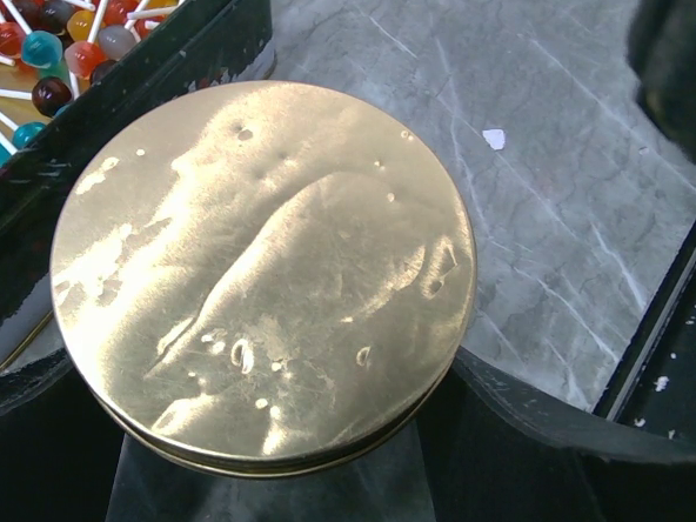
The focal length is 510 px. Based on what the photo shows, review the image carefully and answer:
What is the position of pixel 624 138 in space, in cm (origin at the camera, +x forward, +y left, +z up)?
(20.3, -10.4, 4.6)

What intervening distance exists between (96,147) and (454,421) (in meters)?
0.12

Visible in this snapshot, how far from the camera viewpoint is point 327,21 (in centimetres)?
22.3

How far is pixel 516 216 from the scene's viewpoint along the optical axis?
0.18 meters

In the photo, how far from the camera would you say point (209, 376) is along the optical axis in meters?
0.08

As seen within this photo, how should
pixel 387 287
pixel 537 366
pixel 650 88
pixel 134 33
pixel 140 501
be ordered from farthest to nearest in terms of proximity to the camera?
pixel 134 33
pixel 537 366
pixel 140 501
pixel 387 287
pixel 650 88

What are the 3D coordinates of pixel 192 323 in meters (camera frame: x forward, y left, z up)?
(0.088, 0.028, -0.011)

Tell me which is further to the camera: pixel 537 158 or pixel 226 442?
pixel 537 158

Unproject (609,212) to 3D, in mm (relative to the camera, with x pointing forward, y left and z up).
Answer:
(187, -91, 17)

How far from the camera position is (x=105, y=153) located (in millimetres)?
102

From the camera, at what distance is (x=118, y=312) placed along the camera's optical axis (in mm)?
87

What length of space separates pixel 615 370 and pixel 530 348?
25 millimetres

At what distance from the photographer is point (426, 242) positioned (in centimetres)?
9.8

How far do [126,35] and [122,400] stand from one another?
0.16 m

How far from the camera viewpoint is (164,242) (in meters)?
0.09

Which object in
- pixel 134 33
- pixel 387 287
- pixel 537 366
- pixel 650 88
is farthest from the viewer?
pixel 134 33

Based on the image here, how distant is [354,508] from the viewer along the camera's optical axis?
0.14m

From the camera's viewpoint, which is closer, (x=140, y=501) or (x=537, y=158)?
(x=140, y=501)

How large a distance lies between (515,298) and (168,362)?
11.9 cm

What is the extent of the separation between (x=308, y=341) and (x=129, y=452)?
0.274ft

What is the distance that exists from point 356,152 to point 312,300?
3.4 centimetres

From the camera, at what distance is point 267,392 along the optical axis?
0.276ft

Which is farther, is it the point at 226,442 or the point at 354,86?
the point at 354,86
